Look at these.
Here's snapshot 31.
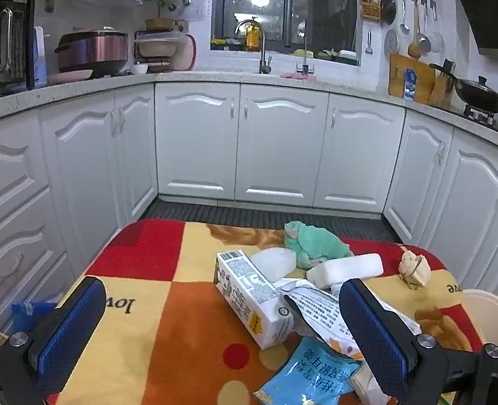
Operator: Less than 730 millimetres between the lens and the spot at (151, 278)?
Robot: yes
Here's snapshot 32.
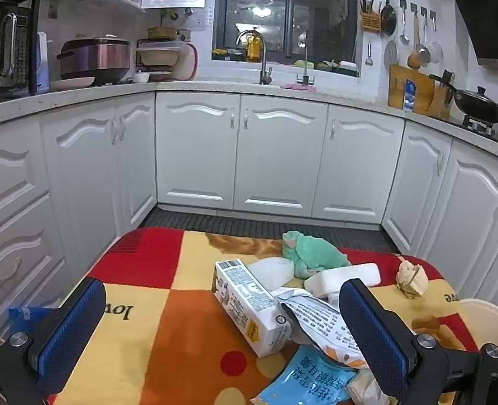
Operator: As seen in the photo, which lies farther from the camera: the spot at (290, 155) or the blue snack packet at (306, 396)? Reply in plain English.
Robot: The spot at (290, 155) lies farther out.
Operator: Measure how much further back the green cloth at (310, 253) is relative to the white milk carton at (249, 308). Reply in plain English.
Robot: About 100 millimetres further away.
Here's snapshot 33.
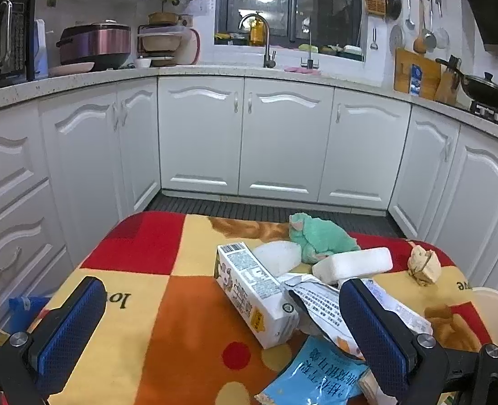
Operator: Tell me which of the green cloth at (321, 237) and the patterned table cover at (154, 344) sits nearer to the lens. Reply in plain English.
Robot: The patterned table cover sits closer.
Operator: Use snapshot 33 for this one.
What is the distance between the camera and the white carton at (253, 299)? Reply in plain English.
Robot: 248 millimetres.
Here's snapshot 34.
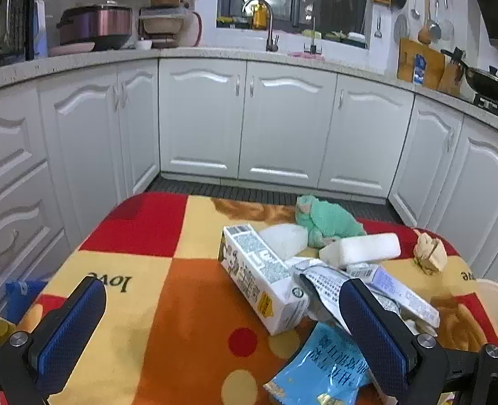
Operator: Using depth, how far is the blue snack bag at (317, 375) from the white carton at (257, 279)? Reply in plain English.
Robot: They're about 102 millimetres apart.
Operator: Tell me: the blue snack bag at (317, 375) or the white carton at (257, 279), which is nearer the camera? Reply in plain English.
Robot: The blue snack bag is nearer the lens.
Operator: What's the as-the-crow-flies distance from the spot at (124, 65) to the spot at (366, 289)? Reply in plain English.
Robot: Approximately 1120 millimetres.
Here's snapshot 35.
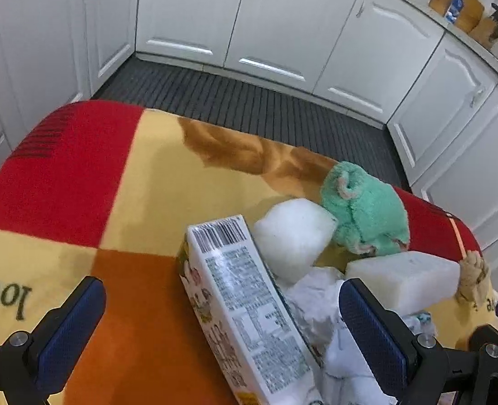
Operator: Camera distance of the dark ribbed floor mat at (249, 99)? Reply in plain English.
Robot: Estimated at 1214 millimetres.
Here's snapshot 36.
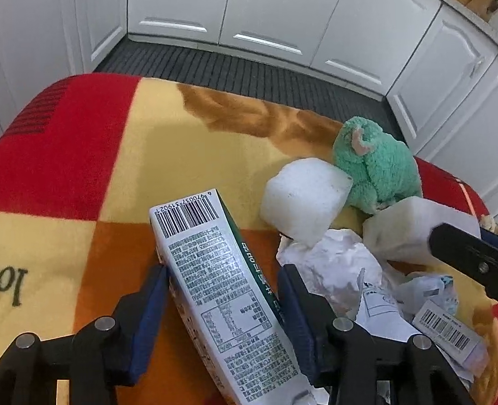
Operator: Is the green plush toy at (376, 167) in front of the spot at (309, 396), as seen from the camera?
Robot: no
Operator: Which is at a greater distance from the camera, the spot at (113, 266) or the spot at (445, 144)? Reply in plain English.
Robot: I'd go with the spot at (445, 144).
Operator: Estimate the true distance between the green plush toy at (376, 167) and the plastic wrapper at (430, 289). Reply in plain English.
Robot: They're about 86 millimetres apart.
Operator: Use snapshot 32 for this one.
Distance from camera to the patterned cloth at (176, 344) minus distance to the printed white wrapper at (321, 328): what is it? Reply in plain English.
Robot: I'd say 37 millimetres.
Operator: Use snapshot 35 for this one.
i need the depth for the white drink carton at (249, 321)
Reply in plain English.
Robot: Its depth is about 120 millimetres.
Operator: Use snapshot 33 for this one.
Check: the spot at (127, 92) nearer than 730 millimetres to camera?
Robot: no
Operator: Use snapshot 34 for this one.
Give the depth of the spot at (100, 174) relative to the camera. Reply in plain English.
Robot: Approximately 887 millimetres.
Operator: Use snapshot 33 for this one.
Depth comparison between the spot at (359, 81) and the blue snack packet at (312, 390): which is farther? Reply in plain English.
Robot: That would be the spot at (359, 81).
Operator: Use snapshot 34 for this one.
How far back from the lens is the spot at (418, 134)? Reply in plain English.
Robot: 1238 millimetres, roughly.
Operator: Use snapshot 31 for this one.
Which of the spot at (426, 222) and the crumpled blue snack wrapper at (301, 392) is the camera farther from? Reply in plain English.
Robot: The spot at (426, 222), I'd say.
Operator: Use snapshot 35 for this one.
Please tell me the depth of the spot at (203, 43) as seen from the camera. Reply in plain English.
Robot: Depth: 1135 millimetres.
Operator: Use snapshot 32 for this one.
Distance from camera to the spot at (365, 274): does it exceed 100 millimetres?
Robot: yes
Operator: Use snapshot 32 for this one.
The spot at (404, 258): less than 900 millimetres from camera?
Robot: yes
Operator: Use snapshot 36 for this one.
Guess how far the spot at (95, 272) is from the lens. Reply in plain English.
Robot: Somewhere near 139 millimetres.
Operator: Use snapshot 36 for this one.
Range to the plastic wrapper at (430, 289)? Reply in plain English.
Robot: I'd say 142 millimetres.
